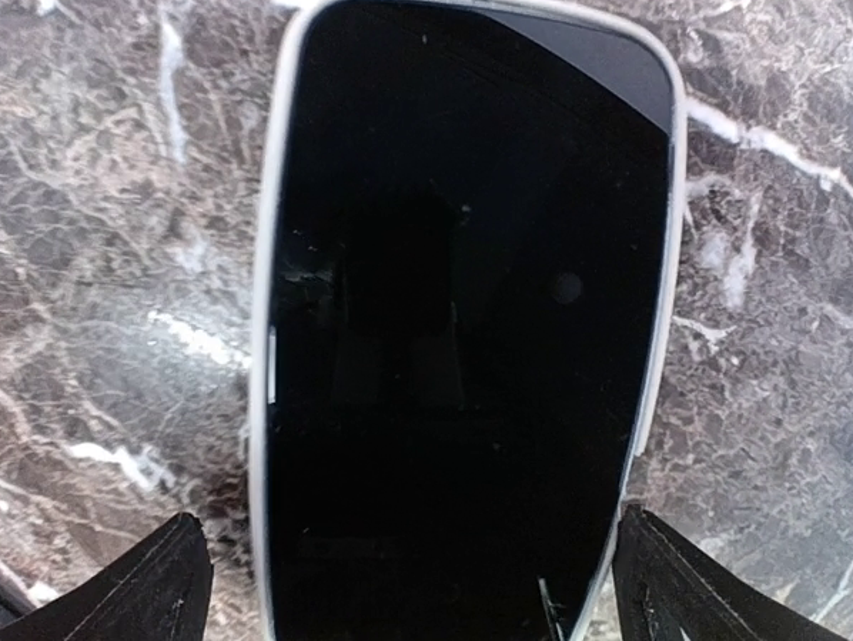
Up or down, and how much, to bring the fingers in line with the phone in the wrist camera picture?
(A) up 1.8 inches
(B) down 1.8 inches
(A)

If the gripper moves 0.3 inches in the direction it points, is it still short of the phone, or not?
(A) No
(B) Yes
(B)

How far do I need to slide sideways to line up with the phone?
right 0.4 inches

